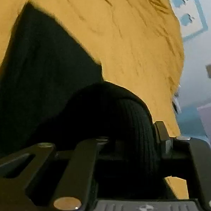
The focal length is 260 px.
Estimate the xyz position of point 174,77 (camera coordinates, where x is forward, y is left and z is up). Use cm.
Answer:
(175.7, -46.7, 18.7)

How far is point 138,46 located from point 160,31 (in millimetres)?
529

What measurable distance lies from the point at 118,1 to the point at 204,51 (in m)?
1.342

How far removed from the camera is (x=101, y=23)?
0.750 meters

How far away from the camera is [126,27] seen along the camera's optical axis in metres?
1.106

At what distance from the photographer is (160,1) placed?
1599 mm

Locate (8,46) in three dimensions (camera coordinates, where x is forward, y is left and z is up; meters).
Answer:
(0.322, 0.127, 0.071)

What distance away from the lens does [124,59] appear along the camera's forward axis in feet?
2.827

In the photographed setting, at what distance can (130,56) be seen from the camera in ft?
3.236

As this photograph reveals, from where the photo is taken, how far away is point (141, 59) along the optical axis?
114.1 centimetres

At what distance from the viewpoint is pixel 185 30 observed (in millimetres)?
2017

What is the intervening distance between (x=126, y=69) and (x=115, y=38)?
0.379 feet

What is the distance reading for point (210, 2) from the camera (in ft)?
6.188

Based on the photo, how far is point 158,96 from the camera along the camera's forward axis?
1.191 m

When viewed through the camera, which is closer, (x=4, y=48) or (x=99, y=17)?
(x=4, y=48)

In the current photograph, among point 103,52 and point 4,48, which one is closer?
point 4,48

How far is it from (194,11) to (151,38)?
636mm

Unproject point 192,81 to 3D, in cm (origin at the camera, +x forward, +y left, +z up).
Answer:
(242.3, -81.8, 21.8)

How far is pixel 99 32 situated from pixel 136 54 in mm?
415

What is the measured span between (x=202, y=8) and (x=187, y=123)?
3.665ft
